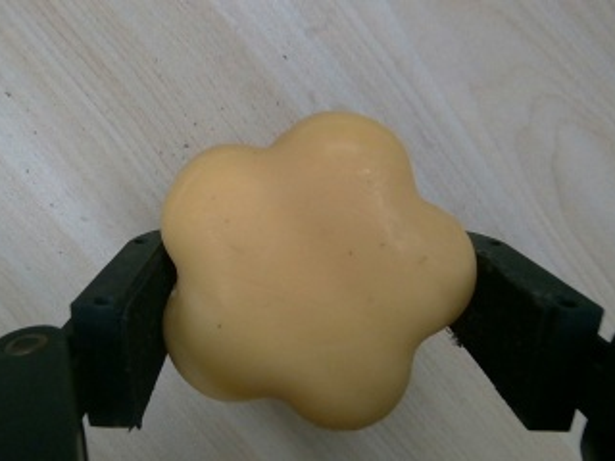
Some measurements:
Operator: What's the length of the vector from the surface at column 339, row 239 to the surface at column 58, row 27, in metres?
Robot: approx. 0.116 meters
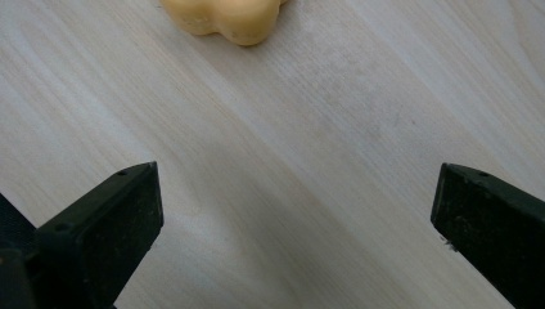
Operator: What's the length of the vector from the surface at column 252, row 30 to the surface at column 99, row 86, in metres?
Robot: approx. 0.083 meters
